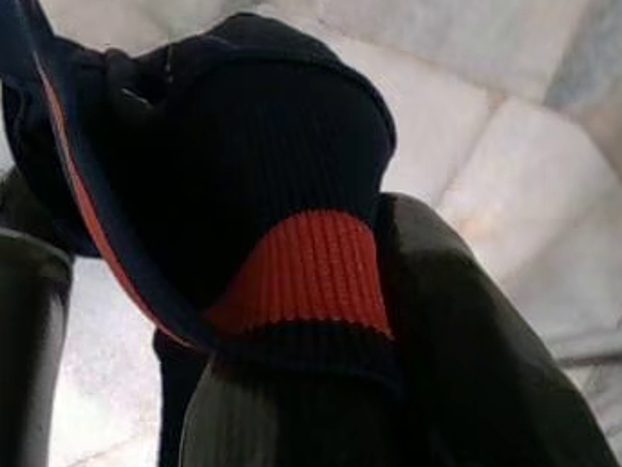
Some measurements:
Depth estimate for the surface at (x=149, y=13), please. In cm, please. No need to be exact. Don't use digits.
Fifty-eight centimetres.

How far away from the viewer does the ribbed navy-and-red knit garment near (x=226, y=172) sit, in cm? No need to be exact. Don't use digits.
Eight centimetres.

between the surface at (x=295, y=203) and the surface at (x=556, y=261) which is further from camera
The surface at (x=556, y=261).

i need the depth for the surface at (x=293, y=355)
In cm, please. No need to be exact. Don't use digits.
Six centimetres.

